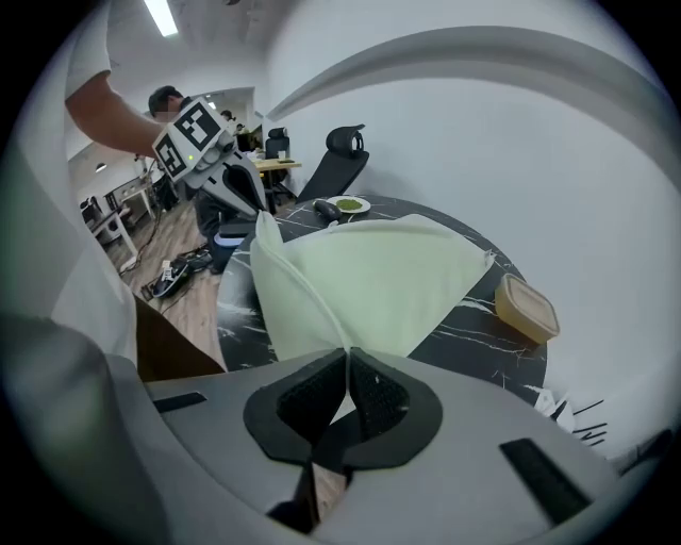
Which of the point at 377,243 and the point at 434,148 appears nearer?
the point at 377,243

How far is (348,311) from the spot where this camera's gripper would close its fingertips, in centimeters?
12.0

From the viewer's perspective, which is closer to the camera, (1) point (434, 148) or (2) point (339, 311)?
(2) point (339, 311)

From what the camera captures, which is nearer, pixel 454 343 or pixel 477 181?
pixel 454 343

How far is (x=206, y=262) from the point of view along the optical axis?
4.000 feet

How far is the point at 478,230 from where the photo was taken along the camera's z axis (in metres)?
0.584

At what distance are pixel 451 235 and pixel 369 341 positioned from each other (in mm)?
413

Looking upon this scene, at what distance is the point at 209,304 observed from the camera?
3.224 ft

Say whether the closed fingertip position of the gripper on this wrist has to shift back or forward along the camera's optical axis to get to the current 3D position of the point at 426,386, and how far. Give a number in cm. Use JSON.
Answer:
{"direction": "back", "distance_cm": 4.9}

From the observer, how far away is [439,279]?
0.931ft

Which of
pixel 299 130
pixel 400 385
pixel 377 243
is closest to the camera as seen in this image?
pixel 400 385

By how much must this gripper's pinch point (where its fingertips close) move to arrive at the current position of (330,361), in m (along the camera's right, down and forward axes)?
(-0.003, 0.003, -0.015)

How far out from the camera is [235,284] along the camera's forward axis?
0.257 metres

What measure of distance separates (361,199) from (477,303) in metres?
0.499

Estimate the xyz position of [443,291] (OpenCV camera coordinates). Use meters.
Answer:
(0.175, 0.037, 0.264)

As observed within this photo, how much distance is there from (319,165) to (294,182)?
66.00 inches

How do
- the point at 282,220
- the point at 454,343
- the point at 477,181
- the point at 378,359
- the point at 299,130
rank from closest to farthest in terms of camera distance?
the point at 378,359 < the point at 454,343 < the point at 282,220 < the point at 477,181 < the point at 299,130

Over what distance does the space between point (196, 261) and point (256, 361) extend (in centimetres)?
161.3

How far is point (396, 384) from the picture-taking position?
2.50 inches

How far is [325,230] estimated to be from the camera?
1.225 ft

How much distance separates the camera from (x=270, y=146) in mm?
2098

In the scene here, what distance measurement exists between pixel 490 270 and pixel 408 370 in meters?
0.439

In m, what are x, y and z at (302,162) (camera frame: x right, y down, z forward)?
(-0.575, -1.428, 1.850)

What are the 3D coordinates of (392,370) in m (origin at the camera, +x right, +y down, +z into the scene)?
(0.024, 0.053, 0.075)

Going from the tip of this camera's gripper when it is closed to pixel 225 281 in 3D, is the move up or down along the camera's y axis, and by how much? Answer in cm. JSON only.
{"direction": "up", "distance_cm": 3.2}

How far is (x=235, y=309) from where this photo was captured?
0.221m

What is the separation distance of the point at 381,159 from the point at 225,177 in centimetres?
100.2
